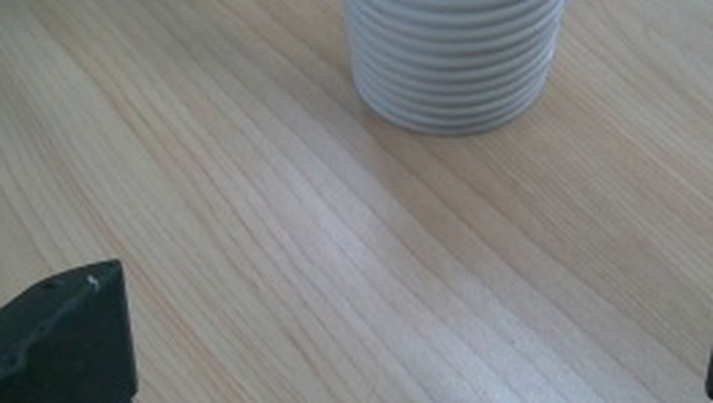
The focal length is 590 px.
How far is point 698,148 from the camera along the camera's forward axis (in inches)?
7.68

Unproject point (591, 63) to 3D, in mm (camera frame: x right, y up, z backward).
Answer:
(87, 51, -221)

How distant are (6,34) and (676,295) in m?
0.278

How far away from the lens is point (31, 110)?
23.3 cm

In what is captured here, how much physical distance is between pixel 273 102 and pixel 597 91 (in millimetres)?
117

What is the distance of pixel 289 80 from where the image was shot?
0.753 feet

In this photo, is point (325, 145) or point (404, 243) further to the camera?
point (325, 145)

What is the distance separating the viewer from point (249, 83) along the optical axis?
0.755 ft

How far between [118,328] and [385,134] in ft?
0.460

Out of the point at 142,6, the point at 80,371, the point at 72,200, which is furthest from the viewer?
the point at 142,6

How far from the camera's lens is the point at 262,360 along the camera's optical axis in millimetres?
167

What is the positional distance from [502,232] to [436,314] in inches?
1.36

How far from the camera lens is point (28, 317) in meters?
0.071

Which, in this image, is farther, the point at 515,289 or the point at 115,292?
the point at 515,289

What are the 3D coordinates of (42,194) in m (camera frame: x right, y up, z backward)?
(-0.110, 0.002, -0.209)

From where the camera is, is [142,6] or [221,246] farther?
[142,6]

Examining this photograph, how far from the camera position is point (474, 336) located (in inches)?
6.51

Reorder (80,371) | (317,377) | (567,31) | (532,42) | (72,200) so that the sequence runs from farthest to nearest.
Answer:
(567,31), (72,200), (532,42), (317,377), (80,371)

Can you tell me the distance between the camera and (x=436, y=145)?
0.205 metres

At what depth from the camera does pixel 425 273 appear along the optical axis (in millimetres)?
178

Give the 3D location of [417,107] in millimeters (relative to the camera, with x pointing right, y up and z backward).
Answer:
(20, 31, -199)

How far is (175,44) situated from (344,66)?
0.235ft

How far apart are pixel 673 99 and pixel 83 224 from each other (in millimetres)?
208
